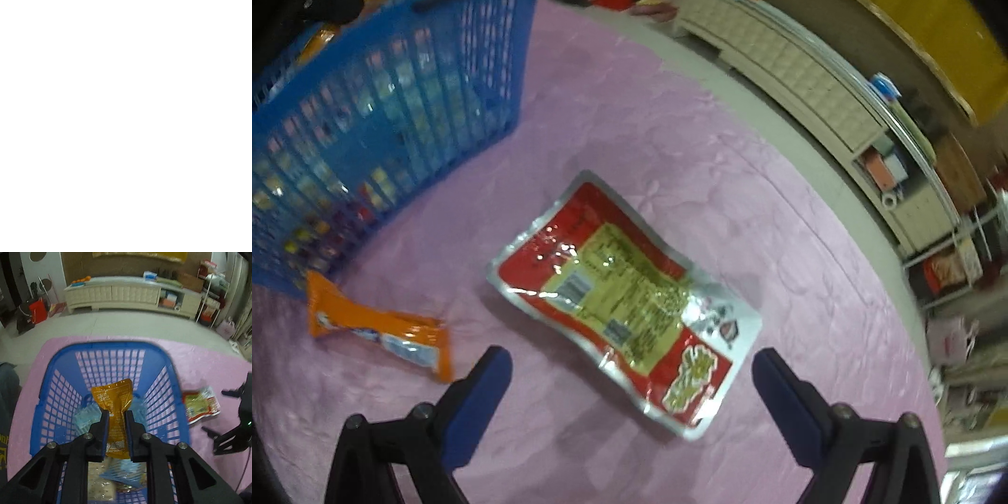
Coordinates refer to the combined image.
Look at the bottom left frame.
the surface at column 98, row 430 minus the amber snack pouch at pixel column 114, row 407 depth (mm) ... -34
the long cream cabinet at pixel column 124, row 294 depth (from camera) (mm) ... 1096
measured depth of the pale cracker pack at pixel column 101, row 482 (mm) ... 120
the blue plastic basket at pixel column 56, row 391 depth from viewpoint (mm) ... 149
